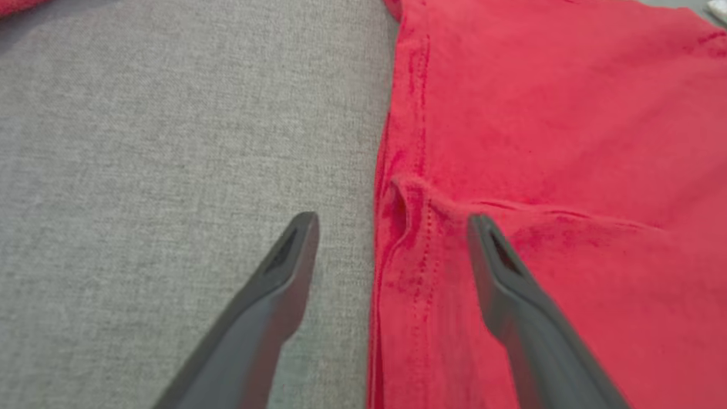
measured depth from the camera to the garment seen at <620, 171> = 17 centimetres
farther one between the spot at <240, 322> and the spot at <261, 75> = The spot at <261, 75>
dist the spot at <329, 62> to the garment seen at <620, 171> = 15 centimetres
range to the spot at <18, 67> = 15 centimetres
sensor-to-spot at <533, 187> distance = 16 centimetres
